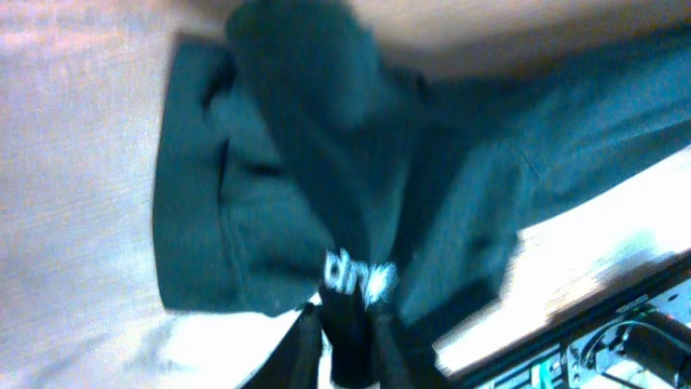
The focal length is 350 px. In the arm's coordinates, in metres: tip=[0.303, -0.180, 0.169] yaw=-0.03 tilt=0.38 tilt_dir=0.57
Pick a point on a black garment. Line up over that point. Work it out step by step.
Black garment: pixel (327, 155)
Spot straight below the gripper: (272, 187)
Offset right in the picture: about 0.038 m
Offset up in the picture: about 0.023 m
Picture right, in the arm's axes = (cos(yaw), sin(yaw)) = (cos(-0.03), sin(-0.03)) = (1.000, -0.030)
Picture up, in the arm's axes = (-sin(yaw), cos(yaw)) = (0.030, 1.000)
Move = offset right * picture right + offset up * picture up = 0.038 * (1.000, -0.030) + 0.023 * (0.030, 1.000) = (0.039, 0.022) m
Goal = tip + move = (0.303, -0.180) + (0.039, 0.022) = (0.342, -0.158) m
Length of the move = sqrt(0.039^2 + 0.022^2) = 0.045 m
Already lined up (within 0.02 m)? 0.045 >= 0.02, so no
